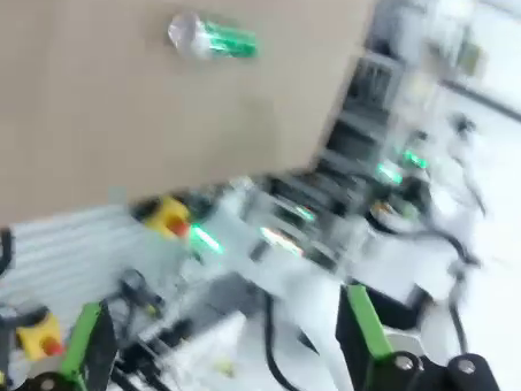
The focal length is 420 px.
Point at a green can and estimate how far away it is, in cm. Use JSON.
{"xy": [212, 38], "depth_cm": 48.0}
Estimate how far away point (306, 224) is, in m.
2.90
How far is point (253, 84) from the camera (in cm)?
68.5
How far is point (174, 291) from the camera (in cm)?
108.9
